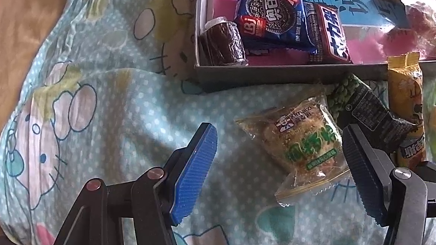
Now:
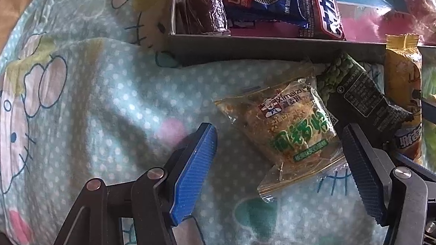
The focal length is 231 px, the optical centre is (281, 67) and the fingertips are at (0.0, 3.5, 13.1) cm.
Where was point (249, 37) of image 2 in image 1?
[265, 66]
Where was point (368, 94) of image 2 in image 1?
[374, 110]
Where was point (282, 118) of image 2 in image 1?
[294, 131]
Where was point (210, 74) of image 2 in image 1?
[231, 99]
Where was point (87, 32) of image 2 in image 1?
[113, 62]
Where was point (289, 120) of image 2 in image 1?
[301, 133]
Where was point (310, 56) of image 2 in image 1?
[320, 78]
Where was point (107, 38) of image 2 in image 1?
[134, 69]
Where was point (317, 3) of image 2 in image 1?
[325, 30]
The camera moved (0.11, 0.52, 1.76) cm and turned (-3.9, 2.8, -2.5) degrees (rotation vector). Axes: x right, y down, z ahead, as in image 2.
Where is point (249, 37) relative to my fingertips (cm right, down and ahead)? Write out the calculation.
Same point in image 1: (265, 66)
Lens distortion: small
Without the rotation = (265, 66) rotated by (3.9, -2.8, 2.5) degrees = (254, 49)
Shift in y = 49 − 37 = 12 px
Pixels from centre = 49 − 67 = -18 px
Depth = (focal length × move down − pixels from centre × move ahead) ÷ shift = (231 × 0.52 − (-18) × 1.76) ÷ 12 = (120.12 − (-31.68)) ÷ 12 = 151.8 ÷ 12 = 12.7 cm
Right of the camera = (x − centre x) × depth ÷ focal length = (249 − 281) × 12.7 ÷ 231 = -1.8 cm
Down from the camera = (y − centre y) × depth ÷ focal length = (37 − 67) × 12.7 ÷ 231 = -1.6 cm
From the fingertips = (right, down, depth) − fingertips = (-1.8, -1.6, 12.7) − (0.0, 3.5, 13.1) = (-1.8, -5.1, -0.4) cm
Between the fingers? no
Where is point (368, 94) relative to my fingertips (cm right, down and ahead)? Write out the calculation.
Same point in image 1: (374, 110)
Lens distortion: too large to triangulate
Depth by eye ≈ 13.5 cm
Right of the camera ≈ 5.3 cm
Down from the camera ≈ 1.7 cm
From the fingertips = (right, down, depth) − fingertips = (5.3, 1.7, 13.5) − (0.0, 3.5, 13.1) = (5.3, -1.8, 0.4) cm
Between the fingers? no
